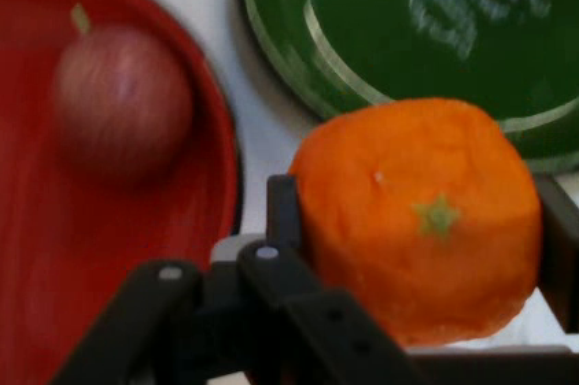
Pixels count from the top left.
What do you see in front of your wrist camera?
An orange, fruit-like object is between your dark gripper fingers, with a round reddish item in a red dish on the left and a green dish at the upper right.

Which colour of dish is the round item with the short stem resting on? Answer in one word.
Red

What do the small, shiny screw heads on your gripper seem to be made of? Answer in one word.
Metal

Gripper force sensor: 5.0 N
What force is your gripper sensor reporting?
The gripper force sensor reads 5.0 N.

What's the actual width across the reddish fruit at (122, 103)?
6.0 centimetres

